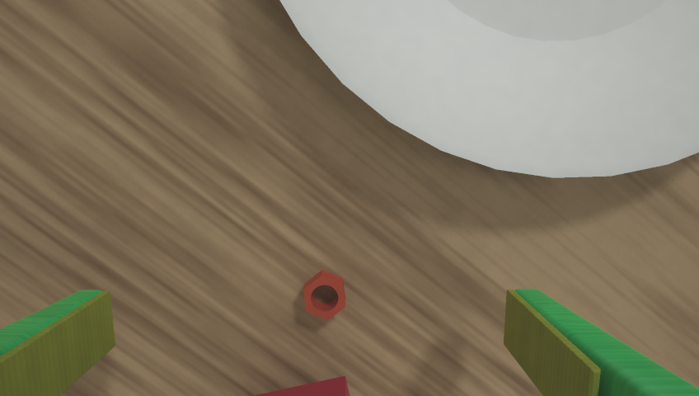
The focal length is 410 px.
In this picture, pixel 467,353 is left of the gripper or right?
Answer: right
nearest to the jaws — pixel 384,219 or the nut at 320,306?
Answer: nut at 320,306
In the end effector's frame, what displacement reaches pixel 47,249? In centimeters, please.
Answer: 9 left, 1 up, 2 forward
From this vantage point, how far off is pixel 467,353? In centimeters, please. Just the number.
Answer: 14
